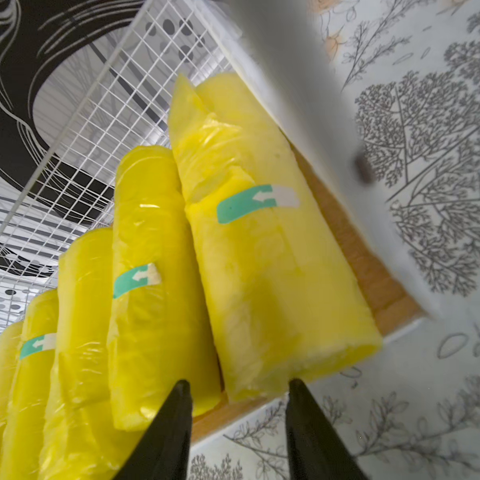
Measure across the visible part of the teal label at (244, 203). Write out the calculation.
Physical span ≈ 2.7 cm
Edges: (217, 210), (294, 192)
Apparent span = √((294 - 217)² + (210 - 192)²) = 79 px
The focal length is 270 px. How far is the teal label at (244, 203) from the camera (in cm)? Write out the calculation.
Distance from the camera = focal length × physical span / apparent span = 270 × 2.7 / 79 = 9.2 cm
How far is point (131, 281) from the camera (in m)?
0.11
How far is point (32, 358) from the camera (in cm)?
16.9
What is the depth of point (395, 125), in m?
0.13
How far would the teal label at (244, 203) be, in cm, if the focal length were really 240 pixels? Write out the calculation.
Distance from the camera = focal length × physical span / apparent span = 240 × 2.7 / 79 = 8.2 cm
